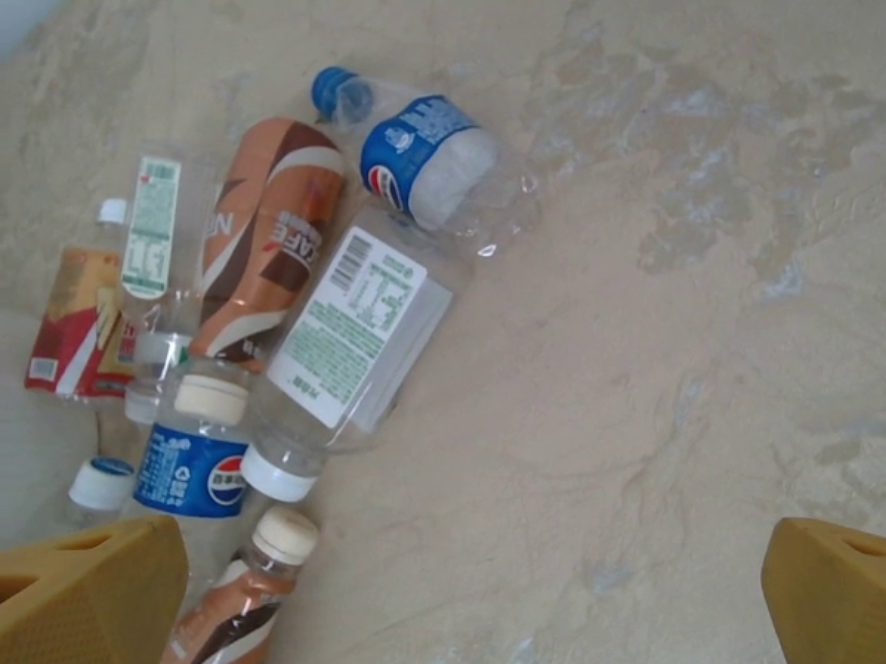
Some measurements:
> Which horizontal direction does the snack packet at (80, 326) take toward the blue-cap bottle at (420, 154) in this image, right or left? Answer in JSON.
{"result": "right"}
> Would moving right or moving left take the gripper away from the white-label bottle at (355, 339)? Answer in JSON.
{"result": "right"}
> To get the snack packet at (80, 326) to the blue-cap bottle at (420, 154), which way does it have to go in the frame: down or up? Answer in JSON.
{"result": "up"}
> which way does the white-label bottle at (355, 339) move in the image to get to the blue-cap bottle at (420, 154), up or down? Answer in JSON.
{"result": "up"}
